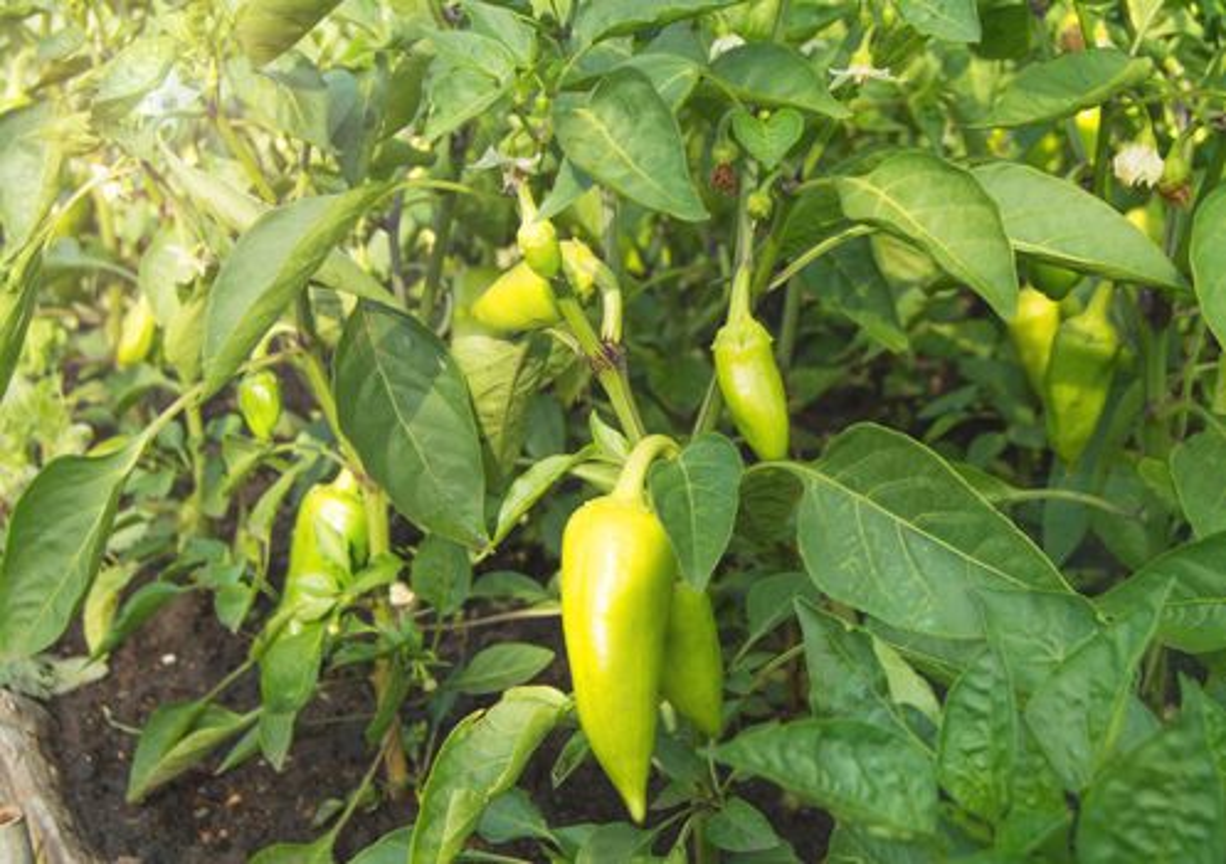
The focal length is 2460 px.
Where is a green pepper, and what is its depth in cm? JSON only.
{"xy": [617, 623], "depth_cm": 84.5}
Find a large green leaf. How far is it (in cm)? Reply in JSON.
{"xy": [909, 536], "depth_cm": 88.7}
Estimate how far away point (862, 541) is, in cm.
89.4
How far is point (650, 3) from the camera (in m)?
0.87
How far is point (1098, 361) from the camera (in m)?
1.07
